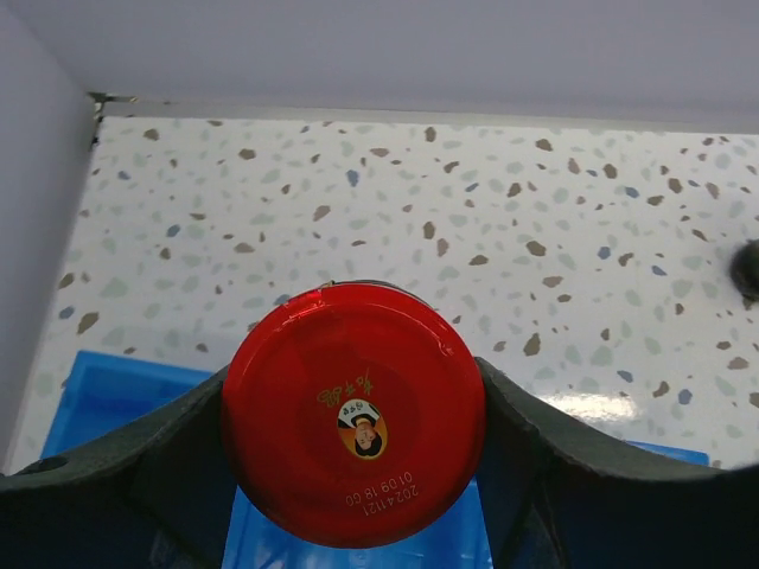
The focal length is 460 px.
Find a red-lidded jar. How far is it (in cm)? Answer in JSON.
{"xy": [354, 409], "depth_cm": 11.1}
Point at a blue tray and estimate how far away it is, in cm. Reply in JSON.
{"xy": [112, 390], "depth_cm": 34.6}
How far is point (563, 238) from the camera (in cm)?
48.4
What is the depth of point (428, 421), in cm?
11.1
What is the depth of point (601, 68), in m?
0.473
